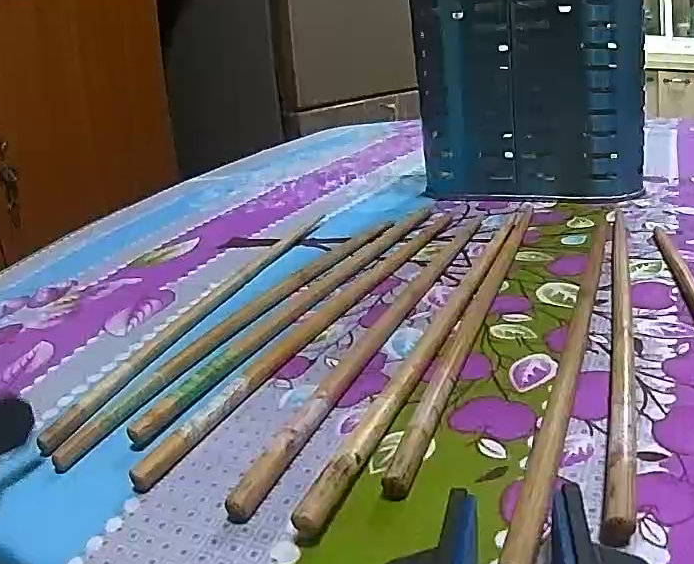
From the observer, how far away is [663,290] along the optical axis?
0.721 ft

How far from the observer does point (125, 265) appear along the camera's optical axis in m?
0.40

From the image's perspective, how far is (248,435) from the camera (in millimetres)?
179

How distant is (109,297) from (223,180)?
0.32 metres

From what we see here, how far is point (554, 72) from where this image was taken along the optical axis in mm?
331

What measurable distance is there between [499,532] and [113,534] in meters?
0.10

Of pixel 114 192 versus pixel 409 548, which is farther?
pixel 114 192

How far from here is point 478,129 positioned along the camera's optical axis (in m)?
0.37

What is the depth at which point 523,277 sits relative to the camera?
0.828 feet

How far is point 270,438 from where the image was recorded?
0.575ft

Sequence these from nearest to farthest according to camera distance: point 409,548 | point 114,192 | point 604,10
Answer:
1. point 409,548
2. point 604,10
3. point 114,192

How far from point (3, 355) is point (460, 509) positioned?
0.908 feet

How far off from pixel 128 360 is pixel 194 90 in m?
1.08

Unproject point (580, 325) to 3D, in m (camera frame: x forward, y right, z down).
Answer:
(0.198, 0.079, 0.014)

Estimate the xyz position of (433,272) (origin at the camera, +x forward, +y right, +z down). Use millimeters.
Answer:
(263, 37, -4)

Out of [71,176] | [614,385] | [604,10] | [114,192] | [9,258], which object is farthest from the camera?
[114,192]

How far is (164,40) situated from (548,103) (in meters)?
1.11

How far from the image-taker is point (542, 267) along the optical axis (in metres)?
0.26

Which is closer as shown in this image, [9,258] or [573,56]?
[573,56]

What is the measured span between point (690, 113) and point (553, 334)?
3.11m

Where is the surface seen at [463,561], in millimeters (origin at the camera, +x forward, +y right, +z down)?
(93, 18, 46)

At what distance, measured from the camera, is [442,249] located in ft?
1.00

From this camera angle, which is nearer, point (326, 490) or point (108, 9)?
point (326, 490)
